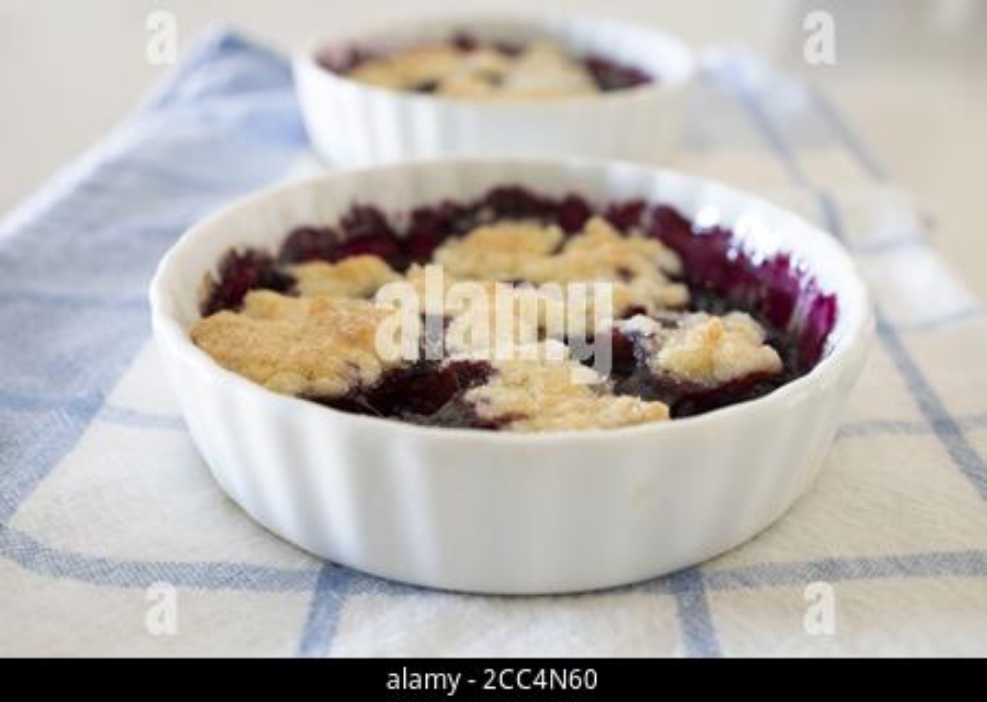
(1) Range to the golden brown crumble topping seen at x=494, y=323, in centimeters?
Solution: It's 36.8 cm away.
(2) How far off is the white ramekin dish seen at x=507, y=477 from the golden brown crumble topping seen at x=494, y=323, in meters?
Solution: Estimated: 0.065 m.
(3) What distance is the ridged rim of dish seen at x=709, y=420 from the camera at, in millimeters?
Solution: Close to 314 mm.
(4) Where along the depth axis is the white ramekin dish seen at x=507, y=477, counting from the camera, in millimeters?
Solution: Depth: 308 mm.
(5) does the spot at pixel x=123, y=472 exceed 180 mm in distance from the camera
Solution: yes
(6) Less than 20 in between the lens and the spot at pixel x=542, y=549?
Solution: yes
